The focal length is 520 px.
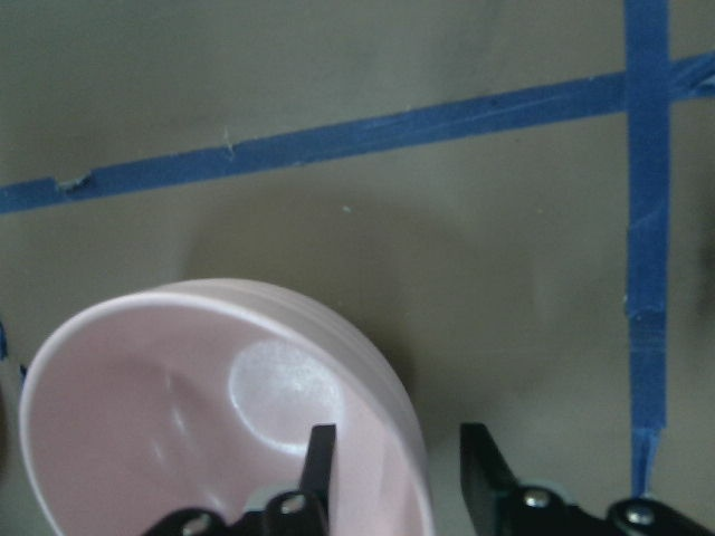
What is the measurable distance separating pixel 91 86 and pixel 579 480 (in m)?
0.206

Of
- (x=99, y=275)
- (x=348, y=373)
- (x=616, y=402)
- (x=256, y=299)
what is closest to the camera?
(x=348, y=373)

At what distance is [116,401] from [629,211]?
0.167 m

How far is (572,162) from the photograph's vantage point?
141mm

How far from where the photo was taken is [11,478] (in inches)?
9.45

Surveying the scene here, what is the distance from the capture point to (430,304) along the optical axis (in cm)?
16.4

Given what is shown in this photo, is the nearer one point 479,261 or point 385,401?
point 385,401

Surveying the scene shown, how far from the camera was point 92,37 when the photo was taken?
16.3cm

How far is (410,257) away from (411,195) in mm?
19

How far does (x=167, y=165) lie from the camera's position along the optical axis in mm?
171

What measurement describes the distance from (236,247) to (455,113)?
0.082m

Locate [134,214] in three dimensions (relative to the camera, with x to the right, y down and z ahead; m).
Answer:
(-0.078, -0.019, 0.180)

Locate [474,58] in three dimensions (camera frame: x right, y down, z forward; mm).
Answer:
(31, -57, 138)

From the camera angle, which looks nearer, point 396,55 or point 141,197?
point 396,55

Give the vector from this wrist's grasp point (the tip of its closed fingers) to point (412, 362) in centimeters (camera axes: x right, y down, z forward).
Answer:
(0.6, -2.7, 1.1)

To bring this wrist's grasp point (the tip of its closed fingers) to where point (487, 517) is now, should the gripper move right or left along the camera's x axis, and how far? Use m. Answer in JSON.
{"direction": "right", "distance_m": 0.019}

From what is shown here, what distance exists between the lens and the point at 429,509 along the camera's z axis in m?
0.124

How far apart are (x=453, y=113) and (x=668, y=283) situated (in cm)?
7.7

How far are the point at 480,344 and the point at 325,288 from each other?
53 millimetres

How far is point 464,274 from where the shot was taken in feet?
0.519

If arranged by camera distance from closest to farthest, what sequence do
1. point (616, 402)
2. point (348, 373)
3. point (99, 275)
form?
point (348, 373) < point (616, 402) < point (99, 275)

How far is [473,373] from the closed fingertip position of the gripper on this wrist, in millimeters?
35

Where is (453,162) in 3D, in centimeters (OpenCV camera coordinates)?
(2.7, -3.1, 14.8)

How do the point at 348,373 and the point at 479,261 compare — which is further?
the point at 479,261

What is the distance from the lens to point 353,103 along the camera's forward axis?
0.150 meters

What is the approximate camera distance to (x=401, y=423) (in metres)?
0.125

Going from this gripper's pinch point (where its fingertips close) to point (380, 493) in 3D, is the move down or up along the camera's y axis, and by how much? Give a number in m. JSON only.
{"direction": "down", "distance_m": 0.020}
